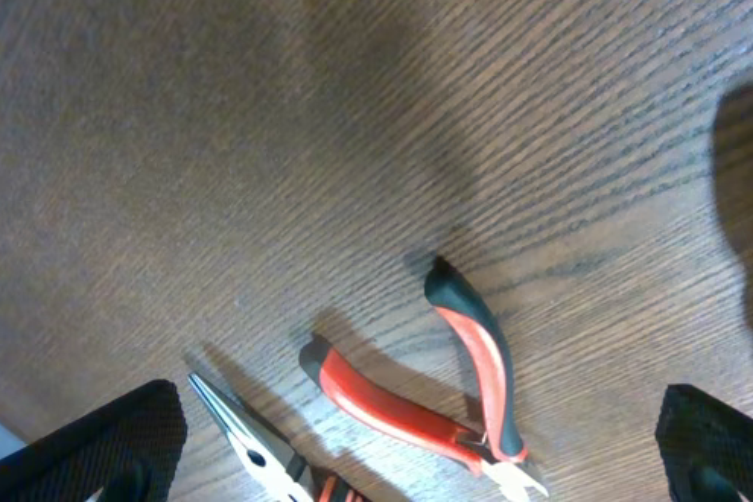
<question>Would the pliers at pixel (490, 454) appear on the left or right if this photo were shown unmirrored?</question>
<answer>right</answer>
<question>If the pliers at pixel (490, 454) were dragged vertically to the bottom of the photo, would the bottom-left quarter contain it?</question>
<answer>no</answer>
